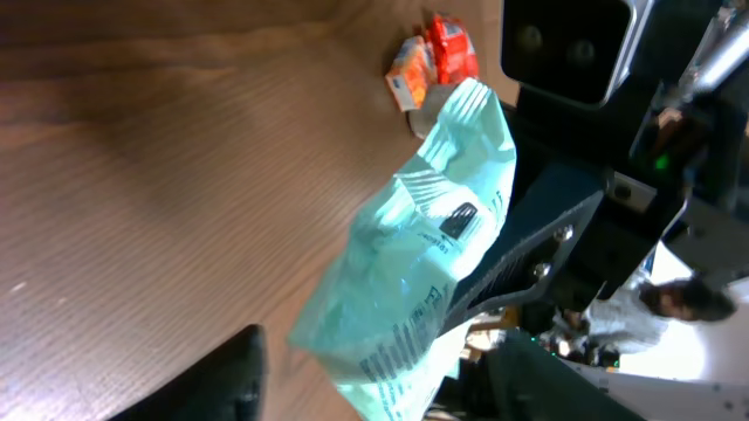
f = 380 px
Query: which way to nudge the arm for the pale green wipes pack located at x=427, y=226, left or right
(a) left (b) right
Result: b
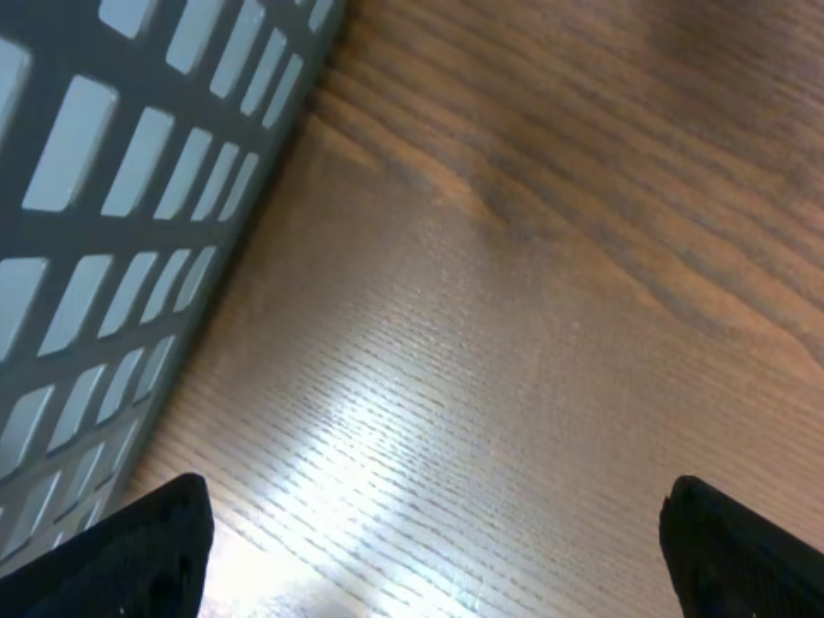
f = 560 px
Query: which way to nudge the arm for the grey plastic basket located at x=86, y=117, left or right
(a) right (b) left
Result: b
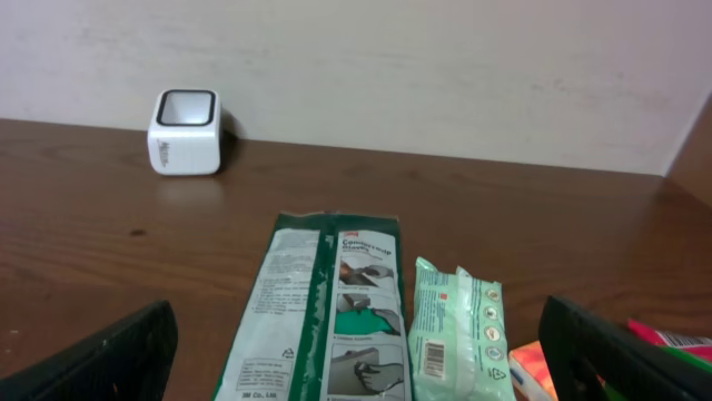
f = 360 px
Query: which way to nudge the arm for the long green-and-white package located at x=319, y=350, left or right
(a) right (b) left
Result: b
